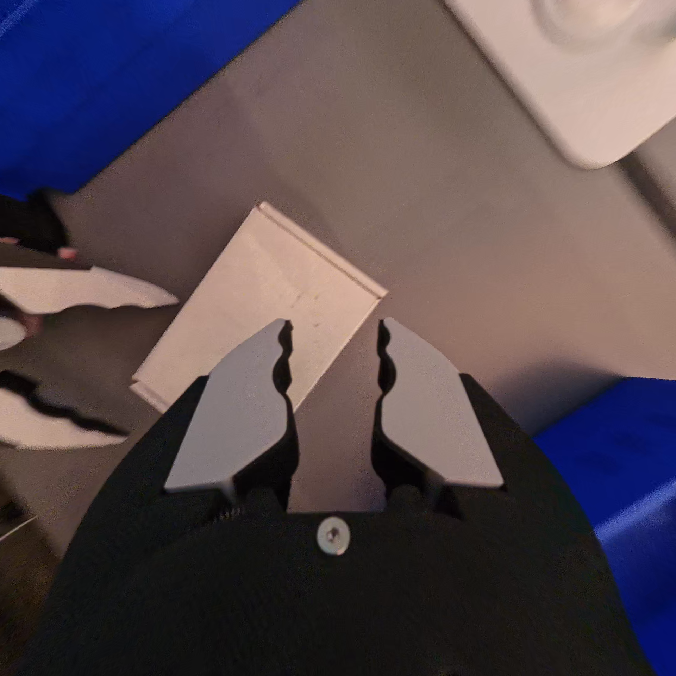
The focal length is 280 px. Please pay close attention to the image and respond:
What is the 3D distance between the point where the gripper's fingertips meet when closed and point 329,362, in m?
0.052

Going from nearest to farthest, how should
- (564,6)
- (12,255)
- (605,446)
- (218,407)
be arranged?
(218,407)
(12,255)
(605,446)
(564,6)

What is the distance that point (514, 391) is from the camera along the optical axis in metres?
0.240

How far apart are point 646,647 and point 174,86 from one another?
59.3 centimetres

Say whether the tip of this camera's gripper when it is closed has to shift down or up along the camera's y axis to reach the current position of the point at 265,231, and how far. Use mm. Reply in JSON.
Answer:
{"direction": "up", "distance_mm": 64}

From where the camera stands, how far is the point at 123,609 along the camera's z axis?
1.65 inches

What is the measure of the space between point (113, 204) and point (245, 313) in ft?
0.575

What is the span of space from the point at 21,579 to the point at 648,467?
56.0 centimetres

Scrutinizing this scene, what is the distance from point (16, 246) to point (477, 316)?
310mm

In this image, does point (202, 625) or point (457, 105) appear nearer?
point (202, 625)

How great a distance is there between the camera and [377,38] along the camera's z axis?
0.753 feet

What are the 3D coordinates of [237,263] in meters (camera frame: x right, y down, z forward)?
(-0.068, -0.050, 0.191)

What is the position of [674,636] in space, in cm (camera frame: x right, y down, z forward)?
(27.2, 24.1, 22.9)

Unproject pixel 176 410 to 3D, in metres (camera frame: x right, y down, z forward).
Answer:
(-0.046, 0.021, 0.081)

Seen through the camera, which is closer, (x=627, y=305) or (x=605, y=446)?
(x=605, y=446)

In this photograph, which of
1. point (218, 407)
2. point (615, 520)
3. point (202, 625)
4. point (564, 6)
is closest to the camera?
point (202, 625)

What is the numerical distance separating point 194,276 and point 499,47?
0.306 meters

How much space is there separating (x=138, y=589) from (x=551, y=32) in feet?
1.244

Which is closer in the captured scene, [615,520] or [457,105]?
[615,520]

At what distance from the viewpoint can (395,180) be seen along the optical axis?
235 mm

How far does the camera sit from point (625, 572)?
0.792ft

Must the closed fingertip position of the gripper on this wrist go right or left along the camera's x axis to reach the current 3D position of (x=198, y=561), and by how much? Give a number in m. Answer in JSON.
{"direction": "left", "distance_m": 0.022}

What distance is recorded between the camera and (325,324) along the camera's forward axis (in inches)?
7.50

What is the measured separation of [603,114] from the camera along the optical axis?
0.723ft

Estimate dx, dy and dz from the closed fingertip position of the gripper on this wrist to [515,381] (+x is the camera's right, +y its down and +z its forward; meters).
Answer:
(0.151, 0.043, 0.094)

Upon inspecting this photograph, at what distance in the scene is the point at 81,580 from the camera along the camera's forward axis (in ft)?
0.158

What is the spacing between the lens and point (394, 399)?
84 millimetres
